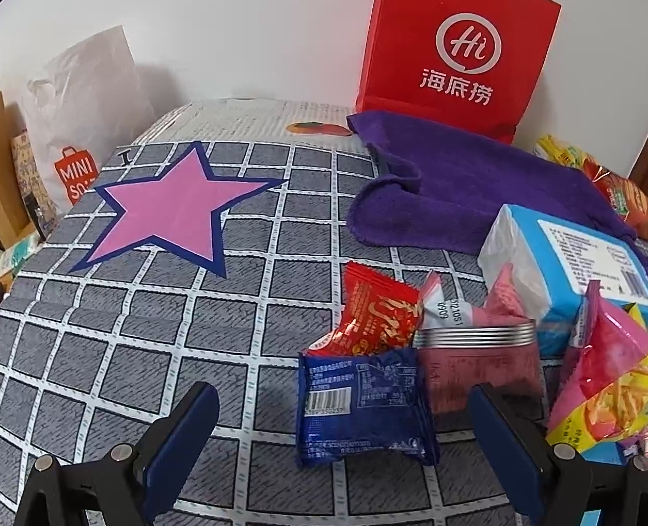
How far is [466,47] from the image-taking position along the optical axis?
29.0cm

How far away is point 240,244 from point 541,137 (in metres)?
0.583

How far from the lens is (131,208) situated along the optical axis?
0.232 meters

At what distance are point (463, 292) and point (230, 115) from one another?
0.376 metres

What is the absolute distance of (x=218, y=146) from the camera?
30.1 centimetres

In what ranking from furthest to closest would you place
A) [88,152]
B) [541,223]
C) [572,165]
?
1. [572,165]
2. [88,152]
3. [541,223]

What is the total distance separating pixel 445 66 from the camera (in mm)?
315

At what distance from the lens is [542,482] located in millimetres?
49

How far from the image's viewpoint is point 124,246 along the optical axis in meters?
0.199

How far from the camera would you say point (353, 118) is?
34.2cm

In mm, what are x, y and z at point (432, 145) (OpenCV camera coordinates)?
(127, -143, 346)

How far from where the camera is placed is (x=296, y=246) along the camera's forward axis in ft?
0.704

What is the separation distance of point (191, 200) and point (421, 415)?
228 millimetres

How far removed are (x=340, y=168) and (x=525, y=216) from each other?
176 mm

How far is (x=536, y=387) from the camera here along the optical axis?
0.381 feet

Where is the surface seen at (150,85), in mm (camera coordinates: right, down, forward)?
(-296, -310, 420)

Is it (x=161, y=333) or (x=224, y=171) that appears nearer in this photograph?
(x=161, y=333)

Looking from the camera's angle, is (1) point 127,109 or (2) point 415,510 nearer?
(2) point 415,510

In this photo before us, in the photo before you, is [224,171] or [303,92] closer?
[224,171]

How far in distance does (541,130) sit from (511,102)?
207 millimetres

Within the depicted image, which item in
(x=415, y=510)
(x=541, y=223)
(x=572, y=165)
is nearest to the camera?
(x=415, y=510)

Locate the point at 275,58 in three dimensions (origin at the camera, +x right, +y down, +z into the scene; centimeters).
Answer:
(-7.8, -31.8, 41.1)

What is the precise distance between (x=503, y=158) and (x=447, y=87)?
11.7 centimetres
